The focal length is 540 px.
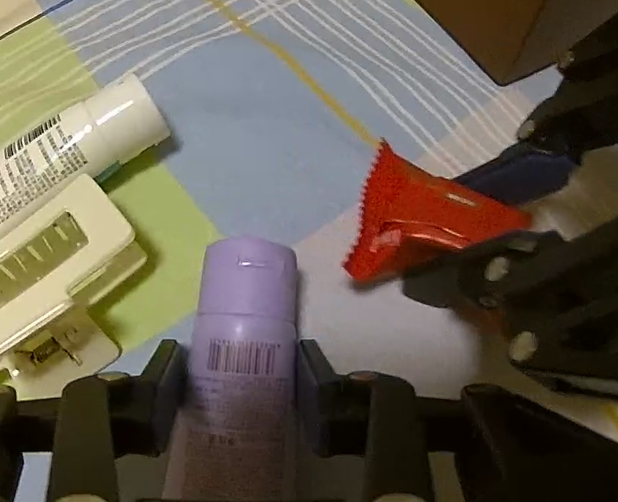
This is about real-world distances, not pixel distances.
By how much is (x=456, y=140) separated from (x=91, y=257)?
15.0 cm

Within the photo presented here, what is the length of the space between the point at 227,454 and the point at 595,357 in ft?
0.31

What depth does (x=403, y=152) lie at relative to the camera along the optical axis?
214 millimetres

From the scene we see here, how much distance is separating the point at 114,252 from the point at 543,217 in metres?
0.16

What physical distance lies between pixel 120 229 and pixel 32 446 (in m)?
0.08

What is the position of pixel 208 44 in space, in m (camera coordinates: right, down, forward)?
(-0.044, -0.092, 0.229)

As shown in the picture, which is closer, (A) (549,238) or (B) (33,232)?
(A) (549,238)

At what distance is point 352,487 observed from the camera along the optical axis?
0.16 metres

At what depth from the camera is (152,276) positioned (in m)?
0.18

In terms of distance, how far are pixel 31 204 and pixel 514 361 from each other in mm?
156

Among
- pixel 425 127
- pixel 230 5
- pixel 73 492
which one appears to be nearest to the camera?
pixel 73 492

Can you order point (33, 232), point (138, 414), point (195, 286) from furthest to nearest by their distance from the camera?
point (195, 286)
point (33, 232)
point (138, 414)

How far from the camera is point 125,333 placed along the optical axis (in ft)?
0.58

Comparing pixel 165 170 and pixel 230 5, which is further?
pixel 230 5

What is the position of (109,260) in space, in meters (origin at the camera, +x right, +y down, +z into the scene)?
(-0.061, 0.003, 0.160)

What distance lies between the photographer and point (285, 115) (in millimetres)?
216

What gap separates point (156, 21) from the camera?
0.23 metres

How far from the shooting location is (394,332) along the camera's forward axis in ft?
0.61

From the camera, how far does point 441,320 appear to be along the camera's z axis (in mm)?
188

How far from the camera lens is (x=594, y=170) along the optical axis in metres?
0.22

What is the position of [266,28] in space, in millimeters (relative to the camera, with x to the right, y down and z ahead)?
(-18, -102, 235)

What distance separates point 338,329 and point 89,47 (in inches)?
6.66

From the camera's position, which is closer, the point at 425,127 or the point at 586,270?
the point at 586,270
